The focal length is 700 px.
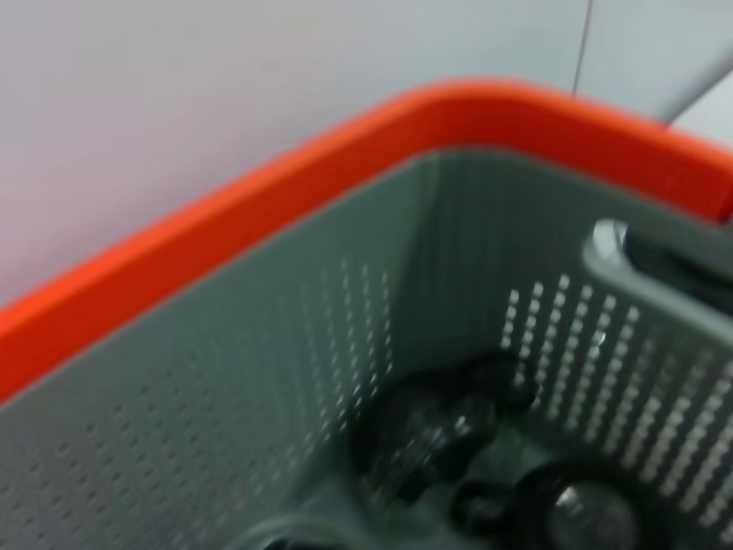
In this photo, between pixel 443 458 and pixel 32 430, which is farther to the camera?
pixel 443 458

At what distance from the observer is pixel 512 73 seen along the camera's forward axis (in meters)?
0.370

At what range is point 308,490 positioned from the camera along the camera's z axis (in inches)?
13.96

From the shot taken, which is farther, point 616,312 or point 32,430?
point 616,312

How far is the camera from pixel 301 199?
248mm

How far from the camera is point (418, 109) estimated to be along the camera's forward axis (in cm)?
26.2

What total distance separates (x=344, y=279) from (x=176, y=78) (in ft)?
0.337

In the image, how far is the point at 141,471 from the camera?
0.260 m

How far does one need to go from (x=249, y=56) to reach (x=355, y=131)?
45mm

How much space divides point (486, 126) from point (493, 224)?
0.145ft

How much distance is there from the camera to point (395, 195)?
0.281 m

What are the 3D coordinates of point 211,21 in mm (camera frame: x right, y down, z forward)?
(-48, -83, 227)

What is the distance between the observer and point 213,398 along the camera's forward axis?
0.269 metres

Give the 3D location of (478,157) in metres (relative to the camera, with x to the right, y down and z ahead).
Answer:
(0.048, -0.049, 0.282)

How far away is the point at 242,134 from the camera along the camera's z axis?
0.260 m

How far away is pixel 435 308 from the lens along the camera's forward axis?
0.332m

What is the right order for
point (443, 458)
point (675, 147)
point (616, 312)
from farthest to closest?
point (443, 458)
point (616, 312)
point (675, 147)

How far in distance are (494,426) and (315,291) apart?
0.122m

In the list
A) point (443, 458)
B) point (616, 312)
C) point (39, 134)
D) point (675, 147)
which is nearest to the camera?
point (39, 134)

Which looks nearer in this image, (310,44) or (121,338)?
(121,338)

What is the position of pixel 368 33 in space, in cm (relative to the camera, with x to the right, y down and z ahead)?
(0.4, -9.8, 28.0)

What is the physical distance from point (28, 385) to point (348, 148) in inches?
5.08

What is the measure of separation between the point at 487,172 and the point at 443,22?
2.97 inches
